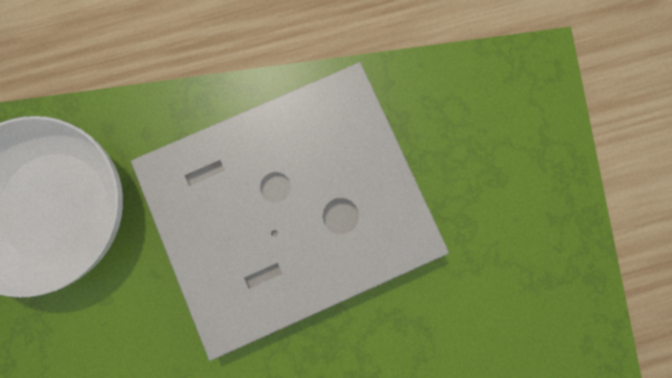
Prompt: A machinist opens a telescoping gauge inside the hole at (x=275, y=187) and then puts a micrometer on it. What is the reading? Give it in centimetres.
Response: around 1.8 cm

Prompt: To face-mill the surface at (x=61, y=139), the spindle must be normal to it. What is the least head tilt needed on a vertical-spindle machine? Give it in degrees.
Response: around 41 deg

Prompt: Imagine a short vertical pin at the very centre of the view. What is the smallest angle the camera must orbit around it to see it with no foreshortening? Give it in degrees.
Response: around 84 deg

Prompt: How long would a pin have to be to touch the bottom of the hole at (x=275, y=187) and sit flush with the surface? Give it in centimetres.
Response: around 0.5 cm

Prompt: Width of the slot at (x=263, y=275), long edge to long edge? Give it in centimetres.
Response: around 0.7 cm

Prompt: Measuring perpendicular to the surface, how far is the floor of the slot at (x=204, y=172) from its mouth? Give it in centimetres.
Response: around 0.6 cm

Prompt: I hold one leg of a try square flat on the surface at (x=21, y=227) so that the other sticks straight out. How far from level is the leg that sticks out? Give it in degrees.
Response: around 90 deg

